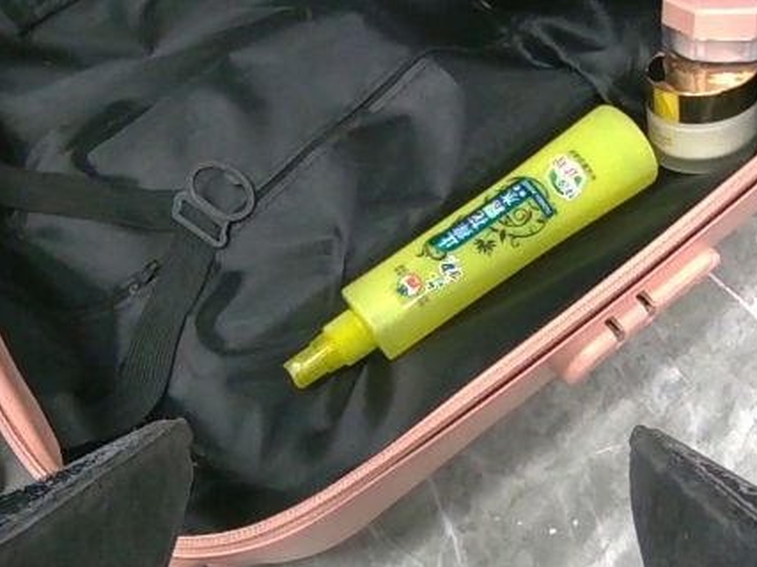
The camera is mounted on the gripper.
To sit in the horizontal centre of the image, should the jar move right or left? left
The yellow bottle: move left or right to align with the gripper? left
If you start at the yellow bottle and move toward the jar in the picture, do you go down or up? up
